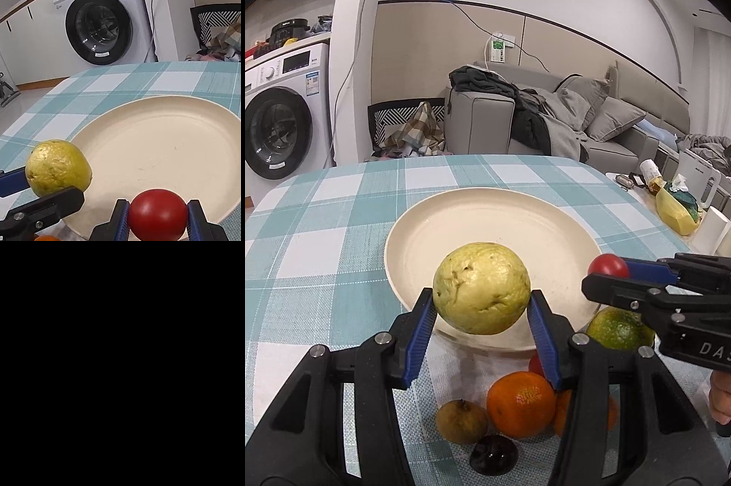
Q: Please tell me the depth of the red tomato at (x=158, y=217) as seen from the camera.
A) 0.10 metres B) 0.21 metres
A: A
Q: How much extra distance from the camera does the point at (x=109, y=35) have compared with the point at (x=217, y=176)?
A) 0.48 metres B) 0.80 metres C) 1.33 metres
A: C
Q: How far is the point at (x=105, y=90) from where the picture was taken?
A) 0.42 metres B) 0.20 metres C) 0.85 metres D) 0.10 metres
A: A
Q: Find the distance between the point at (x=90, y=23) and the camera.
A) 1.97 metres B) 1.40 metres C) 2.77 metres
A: B
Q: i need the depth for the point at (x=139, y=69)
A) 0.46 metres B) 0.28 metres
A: A
